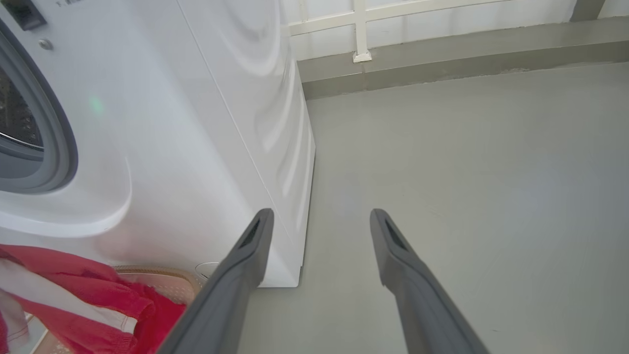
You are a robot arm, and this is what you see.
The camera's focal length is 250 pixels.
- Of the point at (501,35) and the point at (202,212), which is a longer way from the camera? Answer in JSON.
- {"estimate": "point at (501,35)"}
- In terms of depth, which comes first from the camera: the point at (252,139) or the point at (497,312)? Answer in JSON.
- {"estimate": "point at (252,139)"}
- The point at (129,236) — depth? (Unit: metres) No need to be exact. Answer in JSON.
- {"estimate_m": 0.34}
